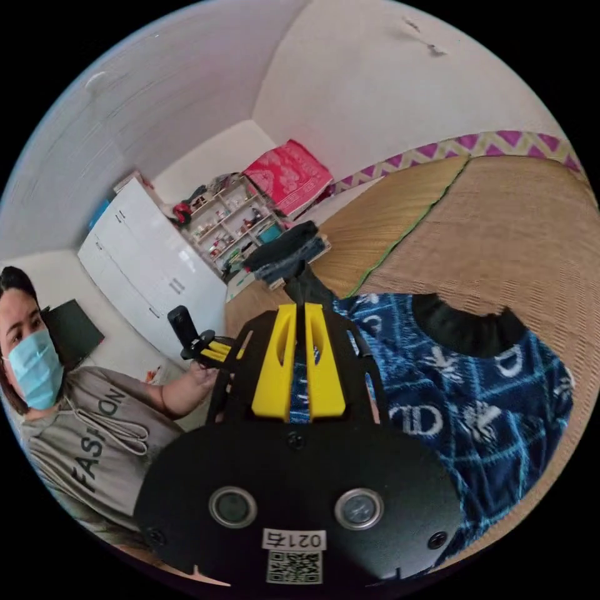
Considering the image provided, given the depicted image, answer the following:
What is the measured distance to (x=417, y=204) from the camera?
0.808 meters

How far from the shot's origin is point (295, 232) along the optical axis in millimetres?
1041

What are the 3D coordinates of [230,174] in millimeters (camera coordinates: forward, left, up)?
(2782, 1420, 2603)

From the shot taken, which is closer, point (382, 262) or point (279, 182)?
point (382, 262)

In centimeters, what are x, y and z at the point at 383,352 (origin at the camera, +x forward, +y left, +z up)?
(41.2, -21.0, -12.1)

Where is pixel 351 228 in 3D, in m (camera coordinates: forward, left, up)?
(1.138, -0.351, 0.540)

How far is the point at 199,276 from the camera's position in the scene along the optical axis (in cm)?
277.5

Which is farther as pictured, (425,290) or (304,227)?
(304,227)

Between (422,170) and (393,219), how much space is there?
47.22 inches

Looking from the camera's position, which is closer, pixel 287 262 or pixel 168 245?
pixel 287 262

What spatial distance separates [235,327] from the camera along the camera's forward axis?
1.108m

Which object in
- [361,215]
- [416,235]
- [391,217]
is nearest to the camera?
[416,235]

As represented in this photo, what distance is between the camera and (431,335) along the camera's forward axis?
13.79 inches

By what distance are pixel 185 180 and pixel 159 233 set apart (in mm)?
1395

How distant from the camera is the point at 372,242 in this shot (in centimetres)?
81.8

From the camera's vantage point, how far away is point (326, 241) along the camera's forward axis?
1.079 m

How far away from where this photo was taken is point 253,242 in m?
3.463

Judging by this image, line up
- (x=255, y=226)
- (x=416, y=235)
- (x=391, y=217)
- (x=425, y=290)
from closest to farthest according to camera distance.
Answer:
(x=425, y=290) → (x=416, y=235) → (x=391, y=217) → (x=255, y=226)

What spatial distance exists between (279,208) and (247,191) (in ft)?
3.143

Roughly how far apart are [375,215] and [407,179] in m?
0.815

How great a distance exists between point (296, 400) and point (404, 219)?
969 mm

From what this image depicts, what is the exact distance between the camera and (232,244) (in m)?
3.303

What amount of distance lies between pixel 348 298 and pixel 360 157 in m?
2.775
